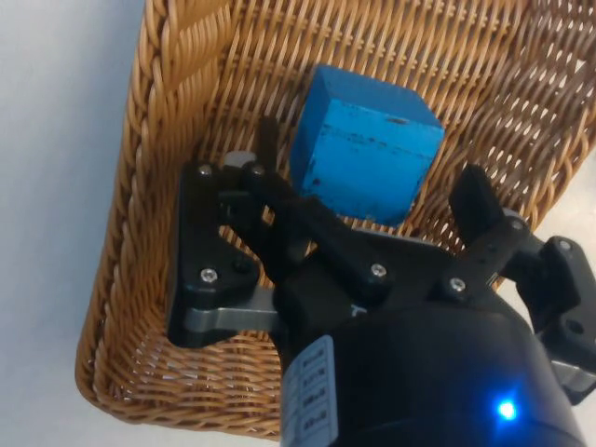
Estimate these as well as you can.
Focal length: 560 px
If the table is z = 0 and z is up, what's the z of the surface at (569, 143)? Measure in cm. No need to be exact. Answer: approximately 6 centimetres
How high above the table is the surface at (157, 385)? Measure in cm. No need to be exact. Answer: approximately 5 centimetres
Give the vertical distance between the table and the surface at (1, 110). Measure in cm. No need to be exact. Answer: approximately 0 centimetres
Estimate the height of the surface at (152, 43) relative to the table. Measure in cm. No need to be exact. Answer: approximately 6 centimetres
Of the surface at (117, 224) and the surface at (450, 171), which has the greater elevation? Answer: the surface at (117, 224)
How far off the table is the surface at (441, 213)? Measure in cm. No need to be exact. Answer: approximately 2 centimetres
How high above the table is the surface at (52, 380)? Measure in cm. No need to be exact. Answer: approximately 0 centimetres
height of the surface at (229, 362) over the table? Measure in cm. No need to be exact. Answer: approximately 3 centimetres
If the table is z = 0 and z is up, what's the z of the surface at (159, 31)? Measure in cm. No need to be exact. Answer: approximately 6 centimetres
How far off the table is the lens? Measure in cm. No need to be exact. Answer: approximately 28 centimetres
